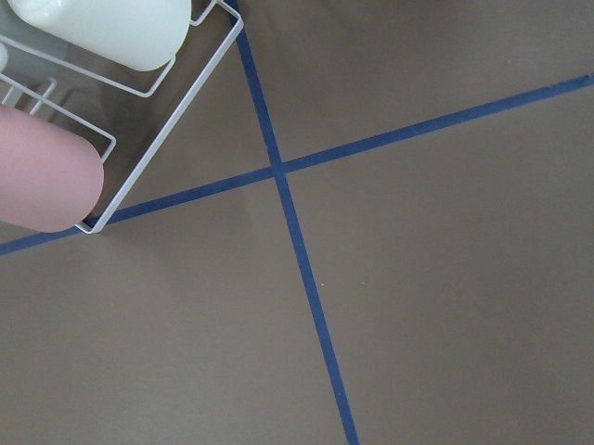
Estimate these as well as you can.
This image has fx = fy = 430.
Prompt: Which is further into the scene, the surface at (329,50) or the surface at (153,15)?
Response: The surface at (329,50) lies farther out.

Prompt: depth from camera for the surface at (152,392)
Response: Close to 389 mm.

Prompt: What distance separates the surface at (224,430) from the camera?
Response: It's about 387 mm away.

Prompt: Tell me the distance from the viewpoint to the surface at (573,191).
Response: I'd estimate 357 mm.

